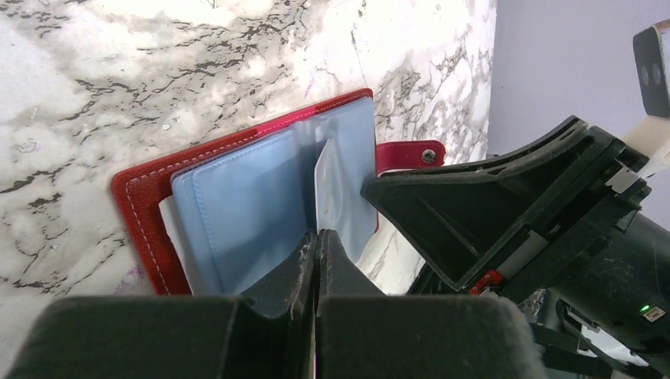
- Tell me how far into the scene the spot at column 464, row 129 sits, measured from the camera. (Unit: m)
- It's 0.439 meters away.
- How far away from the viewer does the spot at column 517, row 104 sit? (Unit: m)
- Somewhere near 0.559 meters.
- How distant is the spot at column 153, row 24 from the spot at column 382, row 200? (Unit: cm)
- Looks like 14.2 centimeters.
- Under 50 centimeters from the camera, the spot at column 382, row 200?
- yes
